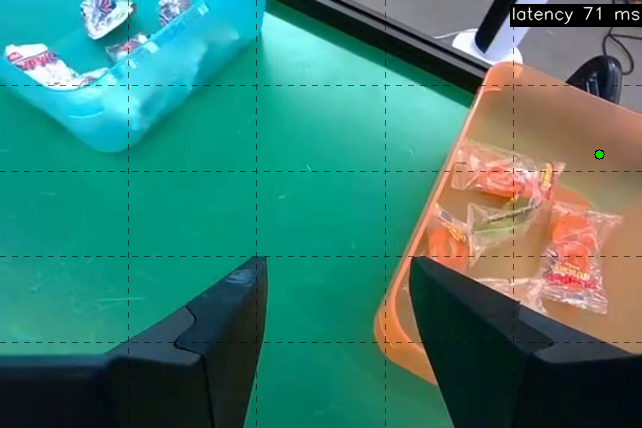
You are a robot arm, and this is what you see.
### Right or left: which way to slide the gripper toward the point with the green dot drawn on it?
right

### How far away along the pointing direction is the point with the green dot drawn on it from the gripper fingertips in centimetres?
15.0

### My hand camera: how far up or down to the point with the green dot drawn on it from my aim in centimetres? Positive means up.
0.4

